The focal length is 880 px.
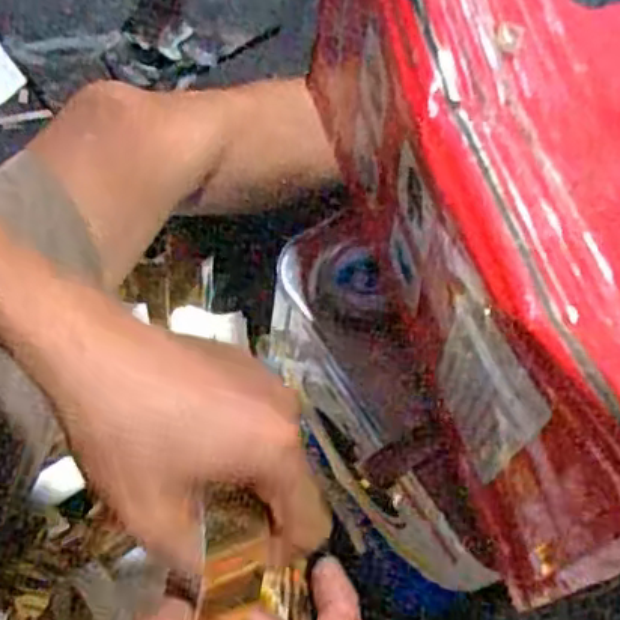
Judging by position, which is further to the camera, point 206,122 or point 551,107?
point 206,122

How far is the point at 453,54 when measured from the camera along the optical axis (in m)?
0.355

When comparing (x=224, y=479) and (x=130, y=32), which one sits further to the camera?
(x=130, y=32)

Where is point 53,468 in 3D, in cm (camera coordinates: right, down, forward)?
(-17.5, 10.8, 58.7)

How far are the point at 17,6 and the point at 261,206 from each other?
1.318 ft

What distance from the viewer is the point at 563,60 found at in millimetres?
363

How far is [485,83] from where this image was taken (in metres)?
0.353

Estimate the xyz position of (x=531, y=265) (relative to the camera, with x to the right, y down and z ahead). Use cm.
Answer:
(7.8, -1.5, 32.0)

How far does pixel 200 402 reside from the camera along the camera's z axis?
319 millimetres

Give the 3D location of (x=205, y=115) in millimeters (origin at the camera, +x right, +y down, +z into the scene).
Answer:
(-78, -144, 662)

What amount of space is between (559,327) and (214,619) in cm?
17.6

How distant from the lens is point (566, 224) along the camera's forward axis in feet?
1.093

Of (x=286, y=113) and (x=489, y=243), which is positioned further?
(x=286, y=113)

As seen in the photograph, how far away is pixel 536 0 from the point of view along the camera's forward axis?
1.196 feet

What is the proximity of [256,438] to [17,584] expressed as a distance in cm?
39.5

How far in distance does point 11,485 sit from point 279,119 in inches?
12.76

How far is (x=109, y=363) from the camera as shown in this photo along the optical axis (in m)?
0.318

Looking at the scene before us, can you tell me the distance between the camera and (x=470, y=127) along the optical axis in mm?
349

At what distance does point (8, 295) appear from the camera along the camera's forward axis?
0.325m

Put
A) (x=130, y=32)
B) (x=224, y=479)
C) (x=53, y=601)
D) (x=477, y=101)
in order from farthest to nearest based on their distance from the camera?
(x=130, y=32), (x=53, y=601), (x=477, y=101), (x=224, y=479)

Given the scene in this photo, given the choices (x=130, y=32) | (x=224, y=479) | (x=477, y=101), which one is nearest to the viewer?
(x=224, y=479)

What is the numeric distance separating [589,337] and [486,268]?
4.4 cm

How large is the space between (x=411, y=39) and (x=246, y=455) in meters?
0.174
